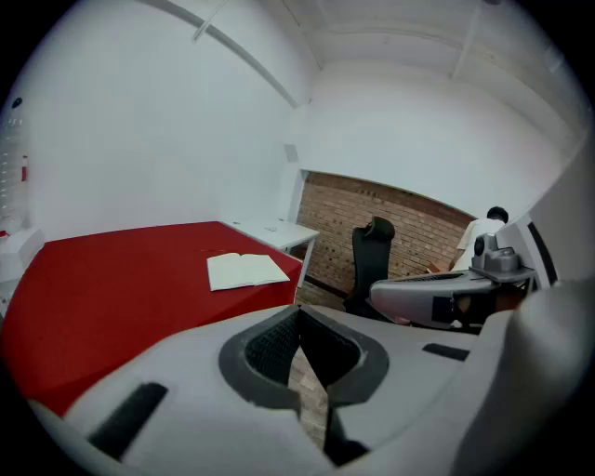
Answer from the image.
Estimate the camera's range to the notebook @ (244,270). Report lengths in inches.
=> Estimated at 20.4 inches.
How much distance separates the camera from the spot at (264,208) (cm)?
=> Looks like 149.9 centimeters.
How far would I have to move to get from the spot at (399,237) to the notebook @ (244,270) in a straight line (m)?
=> About 1.590 meters.
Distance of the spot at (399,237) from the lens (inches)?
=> 53.9 inches from the camera.
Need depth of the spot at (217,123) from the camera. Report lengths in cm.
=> It's roughly 73.3 centimeters from the lens.
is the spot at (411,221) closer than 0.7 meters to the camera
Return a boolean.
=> false
